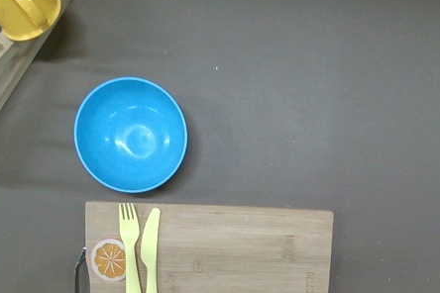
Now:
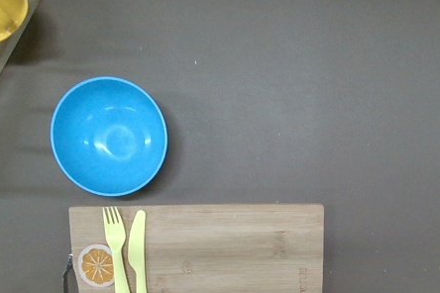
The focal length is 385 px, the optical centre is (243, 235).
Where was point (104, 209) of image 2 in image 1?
[120, 205]
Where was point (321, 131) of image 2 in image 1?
[334, 140]
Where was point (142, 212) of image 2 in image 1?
[156, 210]
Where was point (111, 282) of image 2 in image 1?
[122, 277]
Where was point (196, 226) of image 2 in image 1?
[209, 226]
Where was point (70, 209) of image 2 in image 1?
[87, 203]
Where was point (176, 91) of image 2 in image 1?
[197, 95]
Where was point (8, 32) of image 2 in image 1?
[40, 30]
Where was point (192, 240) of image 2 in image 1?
[204, 239]
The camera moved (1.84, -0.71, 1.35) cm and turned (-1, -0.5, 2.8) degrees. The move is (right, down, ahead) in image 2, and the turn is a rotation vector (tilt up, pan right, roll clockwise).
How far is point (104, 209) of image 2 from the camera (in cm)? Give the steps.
Same point in image 1: (120, 205)
Lens distortion: small
Corrected for the turn = (120, 205) rotated by (1, 0.5, -2.8) degrees = (122, 204)
Disparity in x = 122 - 104 = 18 px
Pixels from centre = 122 - 243 = -121 px
Depth = (focal length * move right - pixels from centre * move ahead) / disparity = (385 * 1.84 - (-121) * 1.35) / 18 = (708.4 - (-163.35)) / 18 = 871.75 / 18 = 48.4 cm
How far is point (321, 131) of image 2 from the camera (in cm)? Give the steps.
Same point in image 1: (334, 140)
Lens distortion: small
Corrected for the turn = (334, 140) rotated by (1, 0.5, -2.8) degrees = (333, 128)
Disparity in x = 333 - 321 = 12 px
Pixels from centre = 333 - 243 = 90 px
Depth = (focal length * move right - pixels from centre * move ahead) / disparity = (385 * 1.84 - 90 * 1.35) / 12 = (708.4 - 121.5) / 12 = 586.9 / 12 = 48.9 cm
